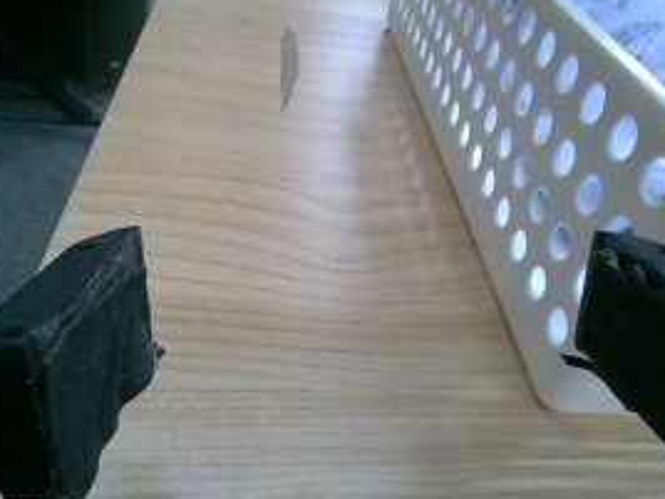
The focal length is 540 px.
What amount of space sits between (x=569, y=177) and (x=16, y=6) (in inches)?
53.43

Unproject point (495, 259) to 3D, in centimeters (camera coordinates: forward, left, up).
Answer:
(17.6, -5.2, -0.3)

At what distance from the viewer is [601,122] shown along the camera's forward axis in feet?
0.406

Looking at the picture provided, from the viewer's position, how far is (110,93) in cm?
136.1

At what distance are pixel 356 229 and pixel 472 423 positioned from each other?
0.076m

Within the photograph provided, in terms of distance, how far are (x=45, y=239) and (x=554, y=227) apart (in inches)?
41.53

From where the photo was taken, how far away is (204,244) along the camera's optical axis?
6.66 inches

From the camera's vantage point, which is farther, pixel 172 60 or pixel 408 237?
pixel 172 60

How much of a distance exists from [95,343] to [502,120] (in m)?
0.144

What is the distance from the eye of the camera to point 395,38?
0.305 meters

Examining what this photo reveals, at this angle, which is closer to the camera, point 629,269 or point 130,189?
point 629,269

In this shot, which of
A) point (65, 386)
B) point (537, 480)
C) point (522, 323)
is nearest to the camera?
point (65, 386)

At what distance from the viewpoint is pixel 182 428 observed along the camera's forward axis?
0.125 m

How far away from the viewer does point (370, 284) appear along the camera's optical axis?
0.559 feet

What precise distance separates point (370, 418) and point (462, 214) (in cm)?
9.8

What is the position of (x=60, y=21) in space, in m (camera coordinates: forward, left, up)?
(1.192, 0.616, 0.518)

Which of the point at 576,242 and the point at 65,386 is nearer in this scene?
the point at 65,386

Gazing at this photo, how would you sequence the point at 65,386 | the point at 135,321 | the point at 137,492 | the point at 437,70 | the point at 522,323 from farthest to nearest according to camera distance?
1. the point at 437,70
2. the point at 522,323
3. the point at 137,492
4. the point at 135,321
5. the point at 65,386

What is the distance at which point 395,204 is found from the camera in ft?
0.665

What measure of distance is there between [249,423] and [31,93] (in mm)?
1459

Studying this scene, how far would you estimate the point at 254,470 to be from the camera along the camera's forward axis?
4.77 inches

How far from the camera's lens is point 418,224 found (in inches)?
7.76

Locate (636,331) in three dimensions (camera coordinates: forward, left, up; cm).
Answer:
(8.4, -4.6, -1.3)
